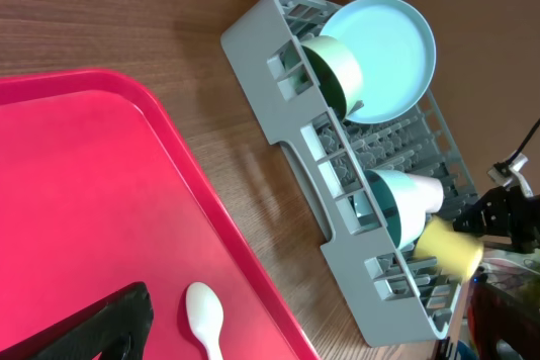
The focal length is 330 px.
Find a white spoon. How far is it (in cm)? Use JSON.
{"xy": [203, 302], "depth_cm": 29.0}
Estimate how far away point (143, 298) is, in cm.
9.2
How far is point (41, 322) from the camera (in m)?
0.215
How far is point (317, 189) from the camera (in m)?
0.432
